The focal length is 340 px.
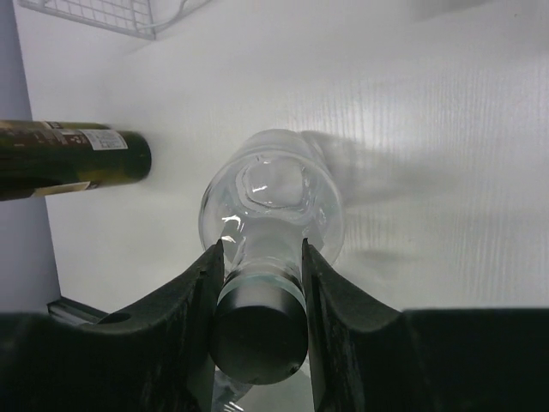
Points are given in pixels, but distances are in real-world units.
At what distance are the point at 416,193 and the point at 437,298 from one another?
0.09 meters

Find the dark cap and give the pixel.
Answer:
(257, 330)

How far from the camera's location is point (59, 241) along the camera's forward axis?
0.65 meters

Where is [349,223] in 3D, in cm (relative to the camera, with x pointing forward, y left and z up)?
(32.1, -6.9, -1.5)

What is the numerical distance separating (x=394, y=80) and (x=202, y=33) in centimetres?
22.4

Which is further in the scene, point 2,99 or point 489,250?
point 2,99

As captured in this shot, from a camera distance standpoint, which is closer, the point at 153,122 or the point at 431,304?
the point at 431,304

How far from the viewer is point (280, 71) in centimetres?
33.3

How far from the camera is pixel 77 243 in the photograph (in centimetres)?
61.4

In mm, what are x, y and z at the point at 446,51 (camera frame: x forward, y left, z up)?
(255, -130, 120)

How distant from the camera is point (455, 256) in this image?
0.905ft

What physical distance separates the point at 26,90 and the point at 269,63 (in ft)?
1.96

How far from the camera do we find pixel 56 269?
721 mm

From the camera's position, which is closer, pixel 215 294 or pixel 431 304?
pixel 215 294

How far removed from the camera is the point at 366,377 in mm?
52

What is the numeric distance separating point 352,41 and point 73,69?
0.46m

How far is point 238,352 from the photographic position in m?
0.10

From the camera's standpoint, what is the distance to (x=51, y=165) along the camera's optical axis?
35.2 cm
